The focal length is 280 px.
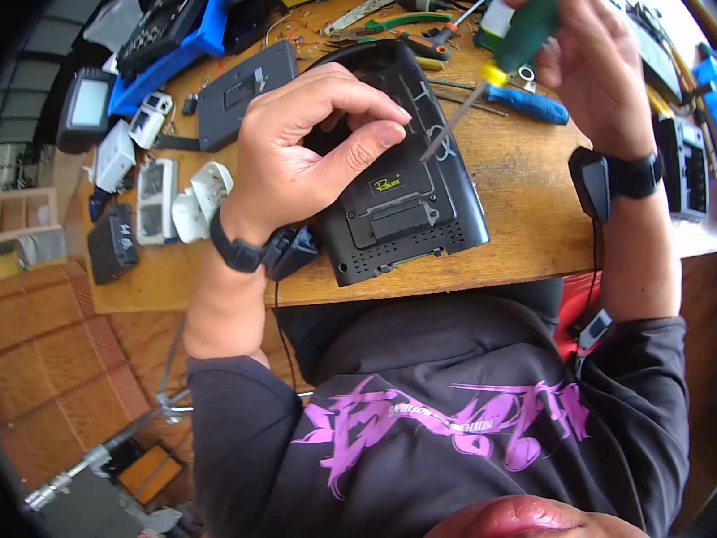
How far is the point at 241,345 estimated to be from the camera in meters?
0.308

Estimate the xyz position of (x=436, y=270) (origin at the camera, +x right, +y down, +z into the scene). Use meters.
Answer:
(0.085, 0.002, 0.295)

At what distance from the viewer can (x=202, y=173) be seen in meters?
0.326

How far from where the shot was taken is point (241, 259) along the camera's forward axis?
0.224m

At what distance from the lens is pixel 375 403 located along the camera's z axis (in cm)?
28.0

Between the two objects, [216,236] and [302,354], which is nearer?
[216,236]

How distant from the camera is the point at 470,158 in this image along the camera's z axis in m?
0.262

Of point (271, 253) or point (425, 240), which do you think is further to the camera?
point (271, 253)

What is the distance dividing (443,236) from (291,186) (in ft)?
0.393

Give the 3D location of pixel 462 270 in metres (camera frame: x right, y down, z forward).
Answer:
(0.114, 0.002, 0.289)

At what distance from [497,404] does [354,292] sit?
21.0cm

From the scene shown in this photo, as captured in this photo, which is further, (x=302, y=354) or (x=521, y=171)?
(x=302, y=354)

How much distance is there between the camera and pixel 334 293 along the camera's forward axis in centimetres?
33.1

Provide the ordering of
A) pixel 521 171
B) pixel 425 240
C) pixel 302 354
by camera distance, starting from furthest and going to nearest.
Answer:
pixel 302 354 → pixel 521 171 → pixel 425 240

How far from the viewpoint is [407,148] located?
0.636 ft

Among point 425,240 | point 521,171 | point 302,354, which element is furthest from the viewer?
point 302,354

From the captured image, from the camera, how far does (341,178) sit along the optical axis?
0.558ft

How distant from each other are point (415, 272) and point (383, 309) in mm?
176

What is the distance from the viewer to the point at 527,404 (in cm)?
22.1

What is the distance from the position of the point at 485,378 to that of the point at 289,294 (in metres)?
0.257

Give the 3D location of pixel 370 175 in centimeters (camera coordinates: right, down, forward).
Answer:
(0.9, -7.2, 20.5)

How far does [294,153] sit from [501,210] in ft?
0.725

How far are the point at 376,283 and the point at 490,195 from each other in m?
0.163
